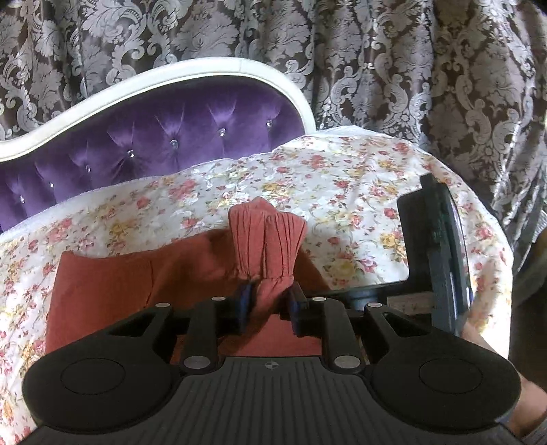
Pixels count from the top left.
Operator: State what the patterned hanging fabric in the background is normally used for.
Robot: Covering a window
Operator: Where along the depth axis is the rust-red pants at pixel (144, 274), counting from the camera in millimetres?
Robot: 257
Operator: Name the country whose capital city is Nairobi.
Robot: Kenya
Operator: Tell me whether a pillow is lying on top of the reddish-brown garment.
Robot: No, there is no pillow on top of the garment.
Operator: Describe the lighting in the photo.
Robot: The scene is evenly and fairly brightly lit, without harsh shadows.
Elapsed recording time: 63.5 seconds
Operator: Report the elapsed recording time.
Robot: 63.5 seconds
